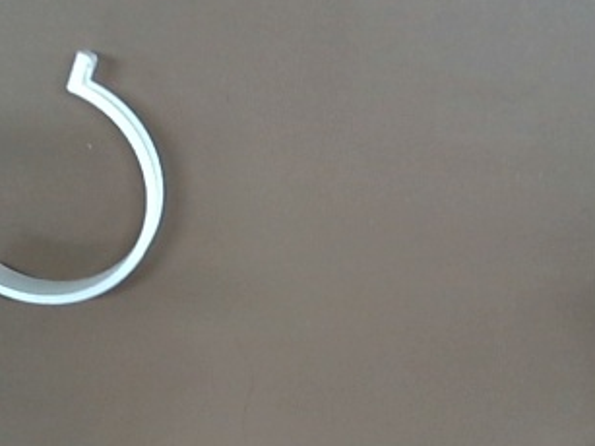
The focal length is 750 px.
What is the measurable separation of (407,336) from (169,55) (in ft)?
0.856

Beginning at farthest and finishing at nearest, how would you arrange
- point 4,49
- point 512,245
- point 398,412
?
point 398,412 > point 512,245 > point 4,49

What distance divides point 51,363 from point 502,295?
338 millimetres

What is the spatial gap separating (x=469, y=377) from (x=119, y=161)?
301 mm

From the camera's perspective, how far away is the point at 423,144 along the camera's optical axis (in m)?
0.514

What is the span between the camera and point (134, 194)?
0.520 metres

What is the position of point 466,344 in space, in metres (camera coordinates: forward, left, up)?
(0.556, -0.124, -0.090)

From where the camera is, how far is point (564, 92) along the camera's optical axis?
505 mm

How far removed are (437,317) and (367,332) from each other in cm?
5.2

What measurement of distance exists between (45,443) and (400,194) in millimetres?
334

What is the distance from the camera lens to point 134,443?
57.6 cm

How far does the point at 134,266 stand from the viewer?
1.706ft

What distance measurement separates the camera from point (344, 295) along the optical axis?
1.784 ft

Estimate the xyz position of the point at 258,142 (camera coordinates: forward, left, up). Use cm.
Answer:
(51.1, 2.7, 5.4)

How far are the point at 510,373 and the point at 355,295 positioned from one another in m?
0.133

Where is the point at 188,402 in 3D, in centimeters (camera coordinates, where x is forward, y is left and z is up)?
(56.6, 8.3, -13.7)

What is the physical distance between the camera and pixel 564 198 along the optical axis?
0.526 m

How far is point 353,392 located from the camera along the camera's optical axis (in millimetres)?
566

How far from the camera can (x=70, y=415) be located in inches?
22.37

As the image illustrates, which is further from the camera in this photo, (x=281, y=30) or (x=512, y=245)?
(x=512, y=245)

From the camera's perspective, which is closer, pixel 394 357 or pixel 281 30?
pixel 281 30

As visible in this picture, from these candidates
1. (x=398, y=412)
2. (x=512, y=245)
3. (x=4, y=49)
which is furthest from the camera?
(x=398, y=412)
